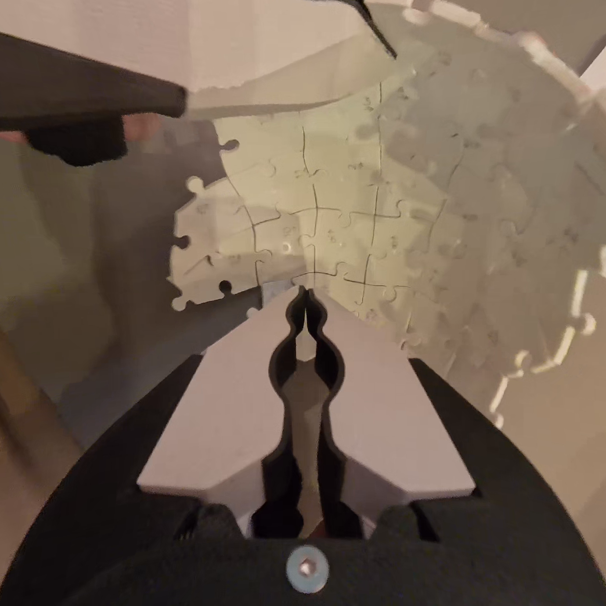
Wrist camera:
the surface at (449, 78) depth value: 9.4 cm
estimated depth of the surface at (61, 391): 15.7 cm
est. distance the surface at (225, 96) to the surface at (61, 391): 14.8 cm
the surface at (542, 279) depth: 10.3 cm
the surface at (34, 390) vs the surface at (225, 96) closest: the surface at (225, 96)
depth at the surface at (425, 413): 7.8 cm
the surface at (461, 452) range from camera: 6.9 cm
